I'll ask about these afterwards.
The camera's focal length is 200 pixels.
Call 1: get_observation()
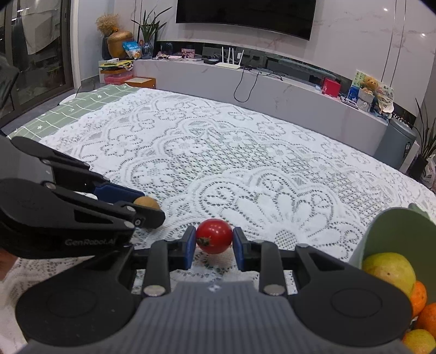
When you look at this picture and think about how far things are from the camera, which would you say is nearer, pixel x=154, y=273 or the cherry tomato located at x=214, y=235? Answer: pixel x=154, y=273
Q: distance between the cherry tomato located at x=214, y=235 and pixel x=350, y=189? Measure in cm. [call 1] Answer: 25.3
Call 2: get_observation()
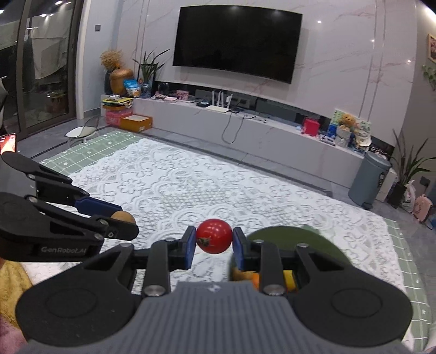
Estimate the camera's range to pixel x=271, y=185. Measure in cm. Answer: 57.0
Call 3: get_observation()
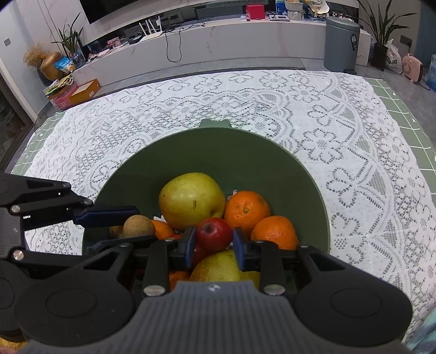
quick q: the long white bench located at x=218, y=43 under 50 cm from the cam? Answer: No.
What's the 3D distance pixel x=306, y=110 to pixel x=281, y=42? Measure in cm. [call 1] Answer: 64.5
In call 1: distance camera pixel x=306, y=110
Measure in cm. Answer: 139.5
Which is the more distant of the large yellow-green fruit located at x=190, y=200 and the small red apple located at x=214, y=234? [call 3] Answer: large yellow-green fruit
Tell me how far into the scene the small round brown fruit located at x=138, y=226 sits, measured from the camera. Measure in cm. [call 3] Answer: 15.3
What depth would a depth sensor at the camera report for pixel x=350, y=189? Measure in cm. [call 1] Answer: 27.0
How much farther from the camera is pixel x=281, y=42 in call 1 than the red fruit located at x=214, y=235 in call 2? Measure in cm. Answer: 121.1
